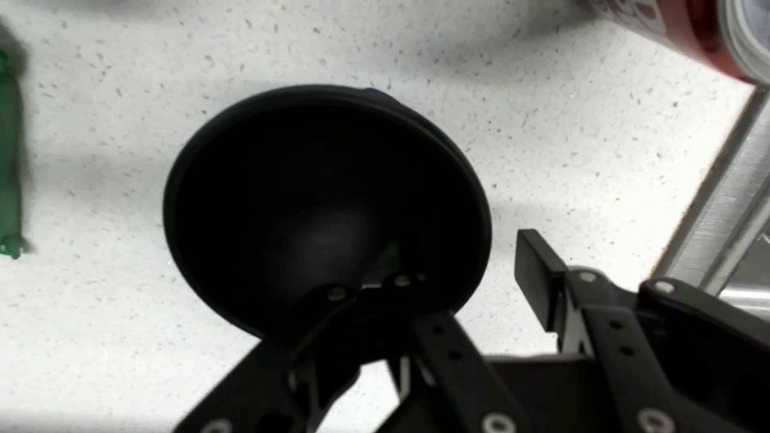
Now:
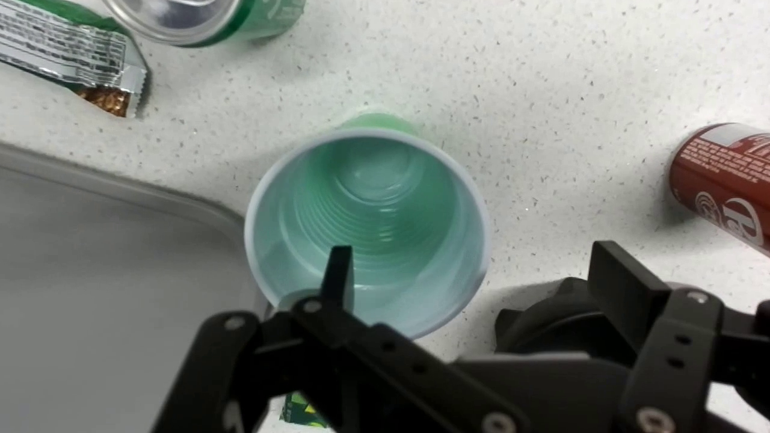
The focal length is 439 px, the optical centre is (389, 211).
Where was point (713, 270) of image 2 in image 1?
[583, 129]
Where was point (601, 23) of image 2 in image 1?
out of view
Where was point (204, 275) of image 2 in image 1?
out of view
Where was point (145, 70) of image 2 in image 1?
out of view
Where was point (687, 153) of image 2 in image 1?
out of view
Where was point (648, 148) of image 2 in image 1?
out of view
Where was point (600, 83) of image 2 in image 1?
out of view
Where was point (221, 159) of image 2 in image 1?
out of view
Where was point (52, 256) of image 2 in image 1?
out of view
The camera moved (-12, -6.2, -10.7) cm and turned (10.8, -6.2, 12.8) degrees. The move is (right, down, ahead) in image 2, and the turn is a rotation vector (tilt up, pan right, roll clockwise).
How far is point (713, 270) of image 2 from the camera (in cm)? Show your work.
In image 1: (583, 129)
Lens distortion: small
With the camera's turn undone = (583, 129) rotated by (-10.8, 6.2, -12.8) degrees = (621, 163)
Shift in y = 163 - 270 = -107 px
Pixels from centre = 163 - 211 = -48 px
Depth = (focal length * move down - pixels from centre * move ahead) / shift = (439 * (-6.2) - (-48) * (-10.7)) / (-107) = (-2721.8 - 513.6) / (-107) = -3235.4 / (-107) = 30.2 cm
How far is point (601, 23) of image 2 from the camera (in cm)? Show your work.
In image 1: out of view, so can't triangulate
Estimated depth ≈ 24.4 cm
